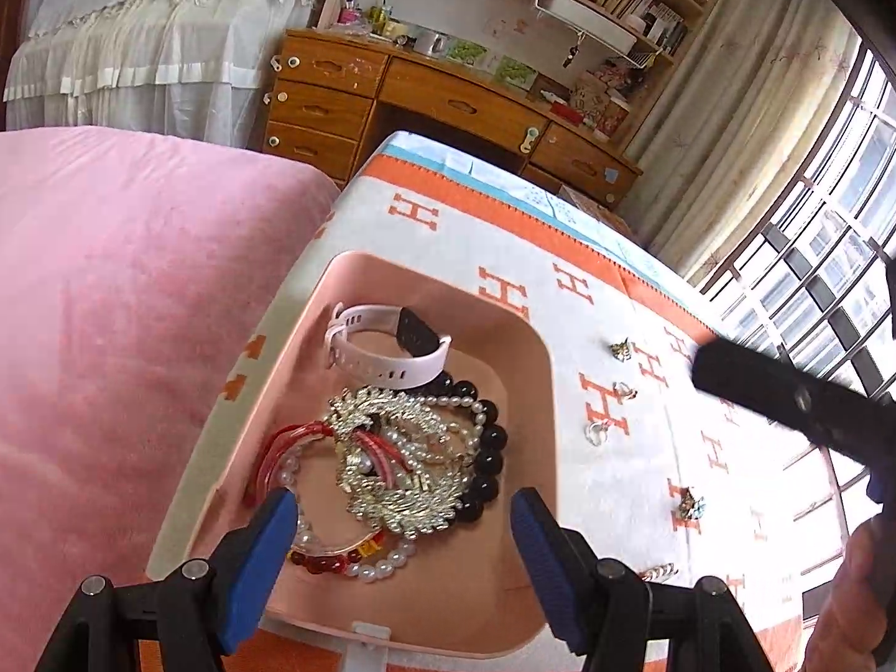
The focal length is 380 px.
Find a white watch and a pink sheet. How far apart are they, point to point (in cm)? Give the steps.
White watch: at (375, 370), depth ~ 17.4 cm
Pink sheet: at (99, 275), depth ~ 32.8 cm
Gap across the image ~ 36.8 cm
Depth gap = 32.8 - 17.4 = 15.4 cm
Total distance = sqrt(gap across the image**2 + depth gap**2) = sqrt(36.8**2 + 15.4**2) = 39.9 cm
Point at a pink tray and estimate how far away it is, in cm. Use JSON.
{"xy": [462, 598], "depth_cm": 15.5}
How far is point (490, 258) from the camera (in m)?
0.324
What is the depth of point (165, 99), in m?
0.804
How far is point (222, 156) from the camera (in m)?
0.517
